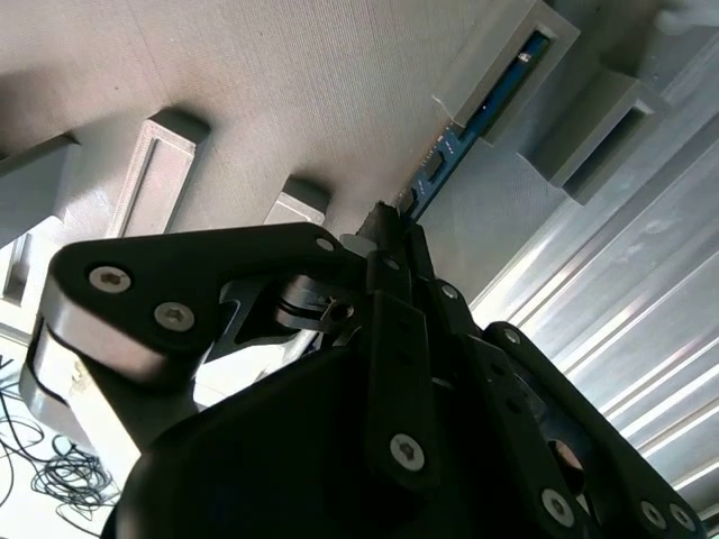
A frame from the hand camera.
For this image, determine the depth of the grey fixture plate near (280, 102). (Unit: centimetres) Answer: 14.6 centimetres.
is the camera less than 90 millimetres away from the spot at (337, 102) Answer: No.
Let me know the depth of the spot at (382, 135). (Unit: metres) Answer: 0.151 metres.
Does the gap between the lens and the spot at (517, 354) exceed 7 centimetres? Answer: Yes.
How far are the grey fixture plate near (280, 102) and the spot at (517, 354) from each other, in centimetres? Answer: 10.6 centimetres.
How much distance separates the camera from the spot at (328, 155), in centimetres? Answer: 15.5 centimetres.
